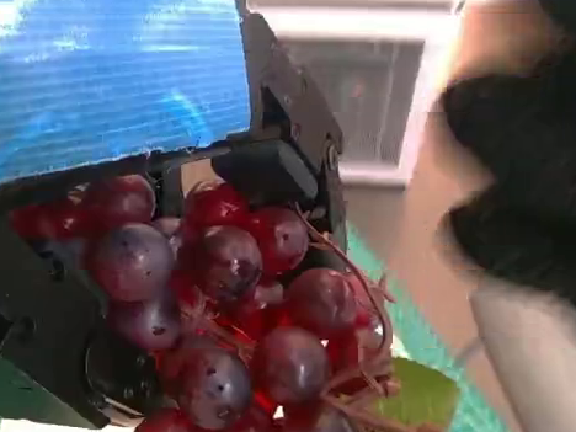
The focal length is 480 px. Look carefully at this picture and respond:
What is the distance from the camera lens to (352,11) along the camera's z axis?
3.776 ft

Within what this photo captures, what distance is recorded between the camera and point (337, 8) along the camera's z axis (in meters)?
1.15

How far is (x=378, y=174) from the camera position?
61.85 inches

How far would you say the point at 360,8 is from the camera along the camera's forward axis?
1.15 metres

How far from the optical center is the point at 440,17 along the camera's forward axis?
3.812 feet

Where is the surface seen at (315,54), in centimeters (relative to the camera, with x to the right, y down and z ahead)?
(7.2, -42.9, 131.0)

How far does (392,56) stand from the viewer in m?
1.32

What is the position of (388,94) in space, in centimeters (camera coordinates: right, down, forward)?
(28.0, -34.3, 139.9)

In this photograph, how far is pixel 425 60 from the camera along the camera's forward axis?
1.33m

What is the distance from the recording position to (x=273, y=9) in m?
1.14

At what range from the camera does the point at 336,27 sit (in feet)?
3.83

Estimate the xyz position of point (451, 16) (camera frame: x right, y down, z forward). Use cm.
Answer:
(37.5, -46.0, 116.0)
